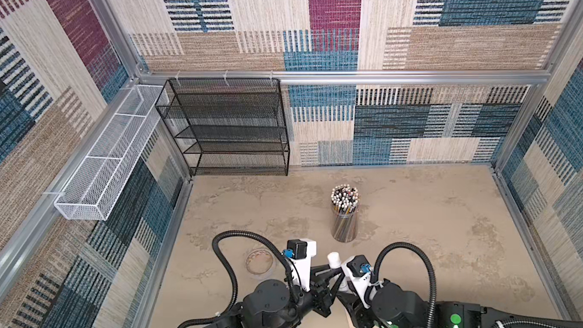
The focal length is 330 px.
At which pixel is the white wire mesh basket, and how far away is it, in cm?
(89, 193), 71.3 cm
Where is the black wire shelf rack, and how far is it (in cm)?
(220, 127), 111.5 cm
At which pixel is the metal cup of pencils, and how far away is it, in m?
(344, 198), 0.890 m
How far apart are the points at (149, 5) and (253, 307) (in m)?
0.797
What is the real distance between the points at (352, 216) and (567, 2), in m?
0.776
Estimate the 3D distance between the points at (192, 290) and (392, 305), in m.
0.681
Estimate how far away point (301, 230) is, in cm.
105.6
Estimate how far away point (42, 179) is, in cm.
64.6
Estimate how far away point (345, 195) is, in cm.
89.4
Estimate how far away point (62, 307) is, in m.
0.693
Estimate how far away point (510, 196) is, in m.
1.190
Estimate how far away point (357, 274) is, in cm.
57.4
